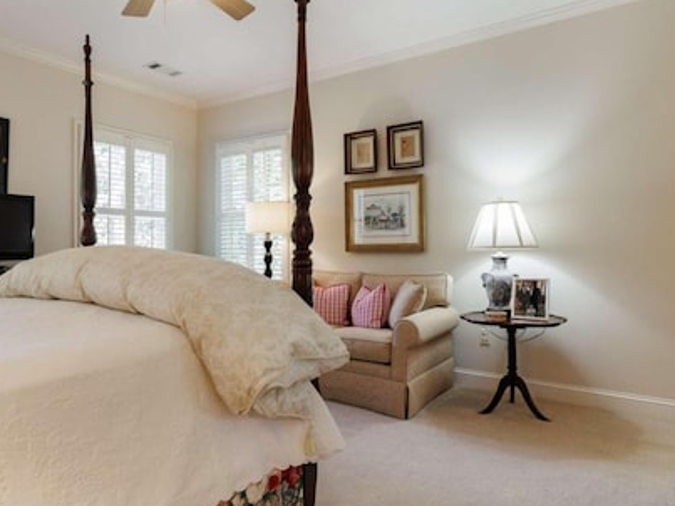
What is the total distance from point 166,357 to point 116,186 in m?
3.79

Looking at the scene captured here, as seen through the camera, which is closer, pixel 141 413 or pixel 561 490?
pixel 141 413

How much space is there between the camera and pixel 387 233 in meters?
4.11

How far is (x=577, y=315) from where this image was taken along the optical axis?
133 inches

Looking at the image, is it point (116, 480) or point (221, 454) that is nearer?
point (116, 480)

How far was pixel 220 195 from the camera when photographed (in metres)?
5.14

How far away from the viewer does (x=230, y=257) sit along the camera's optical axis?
16.8ft

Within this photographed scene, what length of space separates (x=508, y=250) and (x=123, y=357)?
311 centimetres

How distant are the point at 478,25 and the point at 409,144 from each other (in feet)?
3.29

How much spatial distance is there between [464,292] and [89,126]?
9.72 ft

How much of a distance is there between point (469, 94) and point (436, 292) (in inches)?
62.7

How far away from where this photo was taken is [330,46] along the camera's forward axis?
3908mm

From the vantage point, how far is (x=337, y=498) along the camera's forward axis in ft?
6.74

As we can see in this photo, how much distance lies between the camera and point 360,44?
12.7ft

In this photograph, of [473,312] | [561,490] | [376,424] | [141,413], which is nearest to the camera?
[141,413]

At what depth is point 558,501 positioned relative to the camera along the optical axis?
6.87 feet

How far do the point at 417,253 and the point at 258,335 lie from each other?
2870 millimetres

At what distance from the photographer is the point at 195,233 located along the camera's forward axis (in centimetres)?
530

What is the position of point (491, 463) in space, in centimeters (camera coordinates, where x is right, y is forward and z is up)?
(79, 246, -109)

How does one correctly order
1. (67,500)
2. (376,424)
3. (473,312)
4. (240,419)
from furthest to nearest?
(473,312), (376,424), (240,419), (67,500)

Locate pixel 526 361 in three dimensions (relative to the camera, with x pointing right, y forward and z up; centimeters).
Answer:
(140, 356, -81)

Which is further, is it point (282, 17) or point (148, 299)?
point (282, 17)

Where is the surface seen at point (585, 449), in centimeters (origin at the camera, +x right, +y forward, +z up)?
(135, 265, -109)
